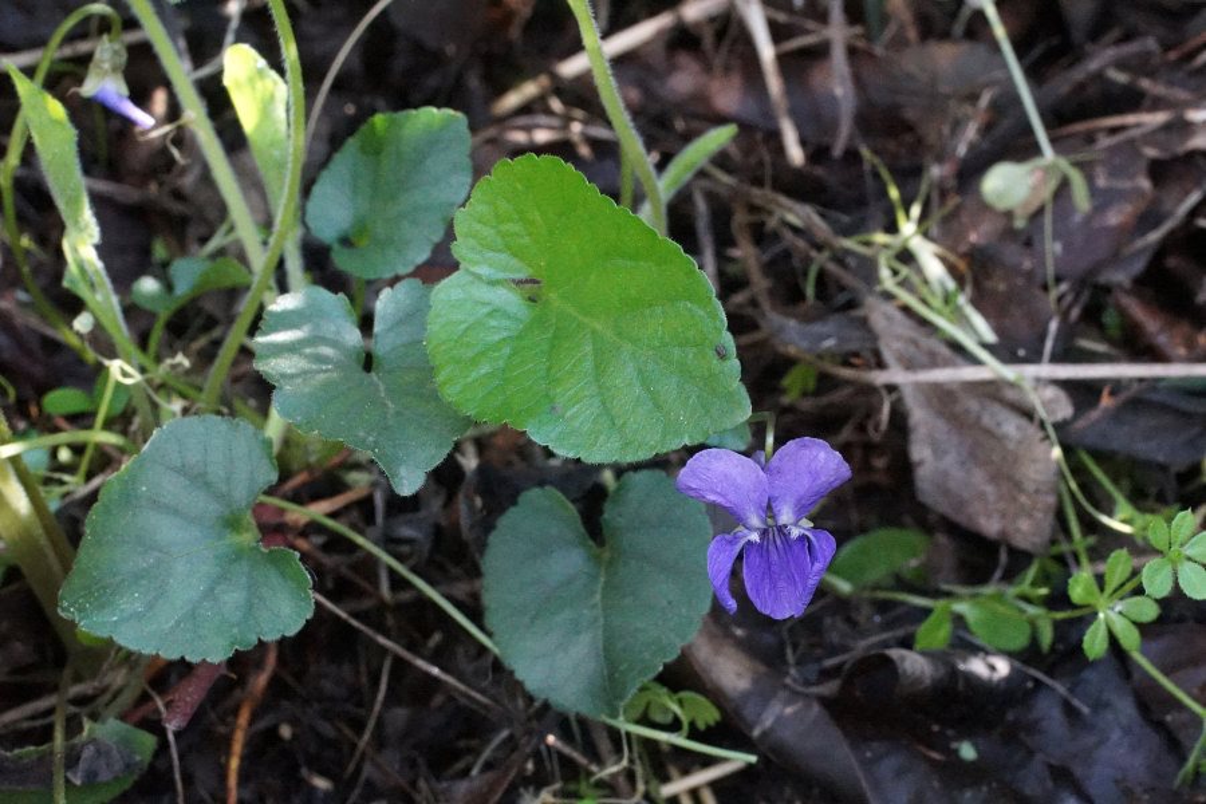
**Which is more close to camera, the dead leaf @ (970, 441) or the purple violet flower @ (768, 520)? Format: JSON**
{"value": "purple violet flower"}

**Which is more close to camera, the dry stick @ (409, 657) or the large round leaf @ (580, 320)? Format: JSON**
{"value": "large round leaf"}

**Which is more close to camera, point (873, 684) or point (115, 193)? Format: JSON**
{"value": "point (873, 684)"}

